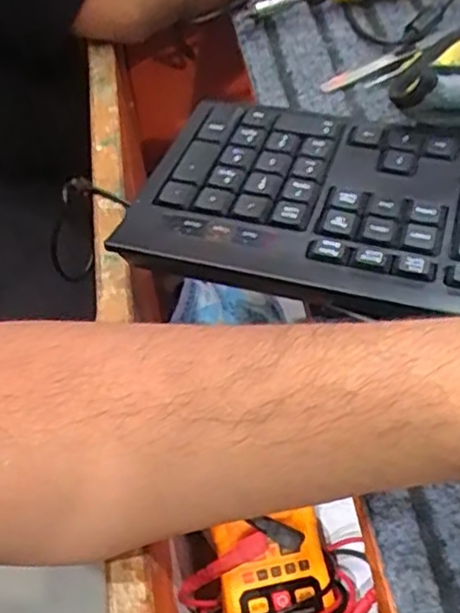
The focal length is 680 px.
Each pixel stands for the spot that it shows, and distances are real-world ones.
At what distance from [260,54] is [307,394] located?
33.1 cm

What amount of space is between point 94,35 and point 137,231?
7.99 inches

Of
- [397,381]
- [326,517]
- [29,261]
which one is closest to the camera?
[397,381]

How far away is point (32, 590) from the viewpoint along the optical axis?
3.191ft

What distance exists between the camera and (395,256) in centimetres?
30.0

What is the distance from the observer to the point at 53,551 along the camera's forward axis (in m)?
0.231

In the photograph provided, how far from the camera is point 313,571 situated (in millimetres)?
331

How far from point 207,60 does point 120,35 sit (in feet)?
0.518

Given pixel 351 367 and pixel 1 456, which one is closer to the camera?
pixel 351 367

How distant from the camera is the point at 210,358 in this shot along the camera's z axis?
8.16 inches

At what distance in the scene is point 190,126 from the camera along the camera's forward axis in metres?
0.381

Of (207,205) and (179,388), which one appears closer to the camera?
(179,388)

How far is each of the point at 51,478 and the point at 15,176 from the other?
1.659 ft

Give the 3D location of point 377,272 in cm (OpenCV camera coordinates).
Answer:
(6.4, -1.4, 29.4)

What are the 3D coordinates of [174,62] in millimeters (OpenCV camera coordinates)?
(-49, -218, 642)

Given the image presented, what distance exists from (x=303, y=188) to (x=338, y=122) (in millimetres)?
63

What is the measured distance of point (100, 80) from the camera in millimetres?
455

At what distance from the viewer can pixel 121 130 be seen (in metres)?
0.437

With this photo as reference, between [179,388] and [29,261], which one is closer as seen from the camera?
[179,388]

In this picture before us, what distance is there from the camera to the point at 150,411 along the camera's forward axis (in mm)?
206

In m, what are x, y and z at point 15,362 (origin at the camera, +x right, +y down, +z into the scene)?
(-0.071, 0.019, 0.227)

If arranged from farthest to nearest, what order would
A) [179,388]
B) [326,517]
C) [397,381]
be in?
[326,517]
[179,388]
[397,381]

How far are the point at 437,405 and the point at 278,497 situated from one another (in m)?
0.060
